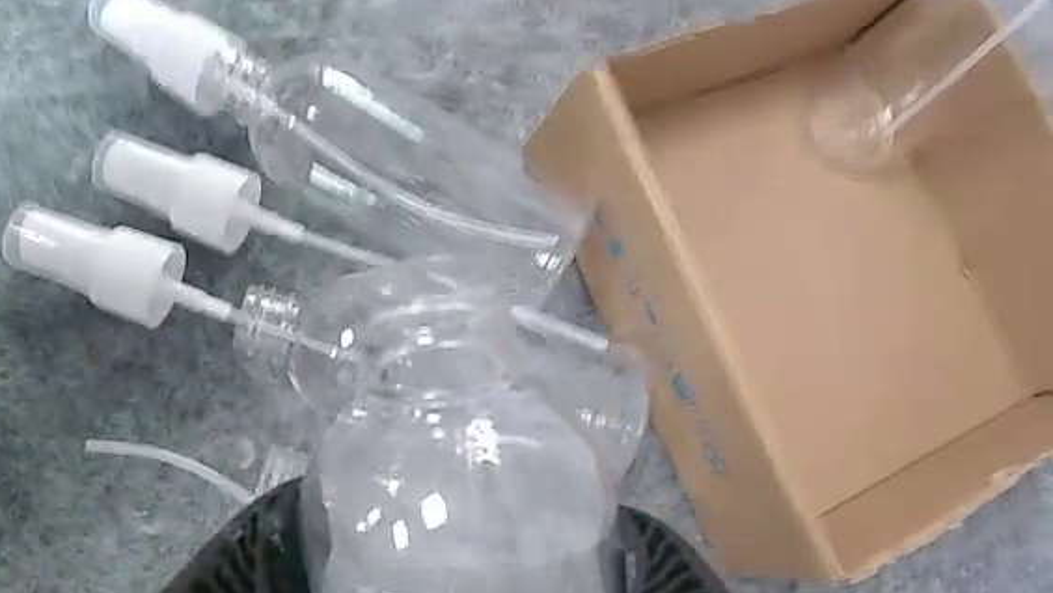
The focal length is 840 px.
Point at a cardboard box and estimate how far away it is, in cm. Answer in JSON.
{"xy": [709, 413], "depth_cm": 24.3}
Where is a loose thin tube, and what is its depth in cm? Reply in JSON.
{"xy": [163, 455], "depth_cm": 23.7}
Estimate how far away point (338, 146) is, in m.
0.273
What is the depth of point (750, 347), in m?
0.295
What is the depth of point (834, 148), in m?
0.326
